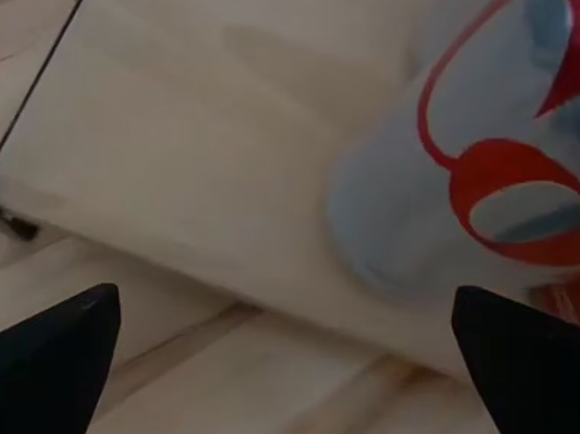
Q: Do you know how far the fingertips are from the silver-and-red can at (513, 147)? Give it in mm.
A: ~60mm.
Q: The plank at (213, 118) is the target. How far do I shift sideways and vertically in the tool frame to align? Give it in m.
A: Left by 0.023m, up by 0.032m.
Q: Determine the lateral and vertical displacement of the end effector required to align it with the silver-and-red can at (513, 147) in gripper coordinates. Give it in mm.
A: Right by 47mm, up by 36mm.
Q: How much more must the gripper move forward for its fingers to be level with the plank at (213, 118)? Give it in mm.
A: ~86mm.
